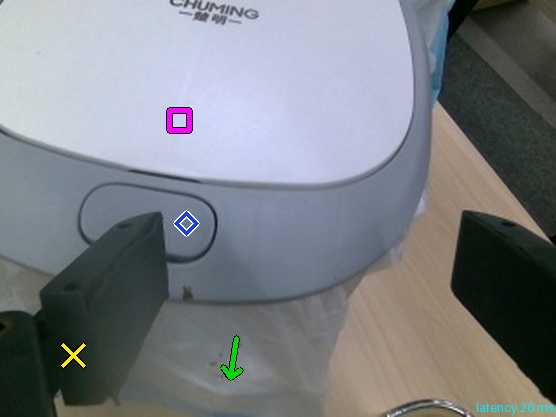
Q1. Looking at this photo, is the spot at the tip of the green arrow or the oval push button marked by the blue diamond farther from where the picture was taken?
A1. The spot at the tip of the green arrow

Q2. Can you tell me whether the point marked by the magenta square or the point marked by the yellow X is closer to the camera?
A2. The point marked by the yellow X

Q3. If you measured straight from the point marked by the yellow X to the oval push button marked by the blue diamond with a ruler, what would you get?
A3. 5.6 centimeters

